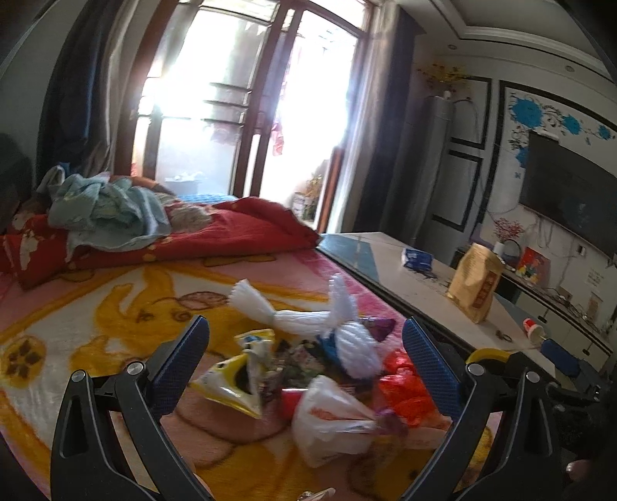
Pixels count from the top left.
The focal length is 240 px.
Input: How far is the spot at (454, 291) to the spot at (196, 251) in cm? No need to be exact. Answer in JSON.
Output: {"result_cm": 88}
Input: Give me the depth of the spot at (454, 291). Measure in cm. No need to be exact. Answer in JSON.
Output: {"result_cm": 79}
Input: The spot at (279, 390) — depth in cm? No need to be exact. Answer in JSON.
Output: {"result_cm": 20}
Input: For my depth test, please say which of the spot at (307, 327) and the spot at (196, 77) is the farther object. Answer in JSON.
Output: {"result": "spot at (196, 77)"}
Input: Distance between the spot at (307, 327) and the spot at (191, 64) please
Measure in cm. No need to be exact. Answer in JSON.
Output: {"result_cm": 165}
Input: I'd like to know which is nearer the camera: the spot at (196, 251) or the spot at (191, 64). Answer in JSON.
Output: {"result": "spot at (196, 251)"}
